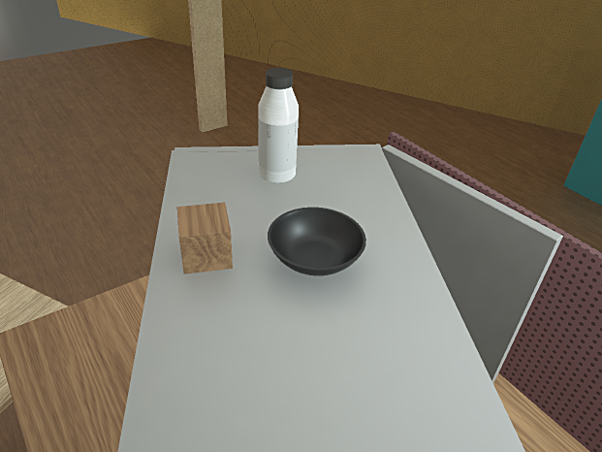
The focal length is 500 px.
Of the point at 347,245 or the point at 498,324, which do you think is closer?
the point at 347,245

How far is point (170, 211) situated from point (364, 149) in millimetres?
279

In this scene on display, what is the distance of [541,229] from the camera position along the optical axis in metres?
0.56

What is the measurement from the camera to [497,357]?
678 mm

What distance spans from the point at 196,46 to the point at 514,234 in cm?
252.1

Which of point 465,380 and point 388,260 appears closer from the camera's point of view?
point 465,380

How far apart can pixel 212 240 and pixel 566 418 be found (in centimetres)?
116.5

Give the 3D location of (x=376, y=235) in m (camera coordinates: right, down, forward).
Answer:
(0.081, 0.010, 0.539)

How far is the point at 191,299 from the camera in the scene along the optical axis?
1.488 feet

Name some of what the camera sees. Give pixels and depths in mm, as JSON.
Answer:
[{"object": "bottle", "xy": [277, 127], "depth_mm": 565}, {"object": "bowl", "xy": [316, 241], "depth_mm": 520}, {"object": "cube", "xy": [205, 238], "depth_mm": 457}]

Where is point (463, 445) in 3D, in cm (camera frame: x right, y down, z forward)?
(11.5, 15.5, 35.7)

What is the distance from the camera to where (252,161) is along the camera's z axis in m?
0.65

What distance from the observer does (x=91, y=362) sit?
97.1 cm

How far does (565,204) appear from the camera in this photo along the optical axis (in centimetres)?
264.3

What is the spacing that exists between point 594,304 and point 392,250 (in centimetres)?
78.3

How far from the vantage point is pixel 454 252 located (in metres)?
0.67

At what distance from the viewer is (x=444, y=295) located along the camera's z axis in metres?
0.47

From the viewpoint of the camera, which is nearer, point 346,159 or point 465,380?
point 465,380
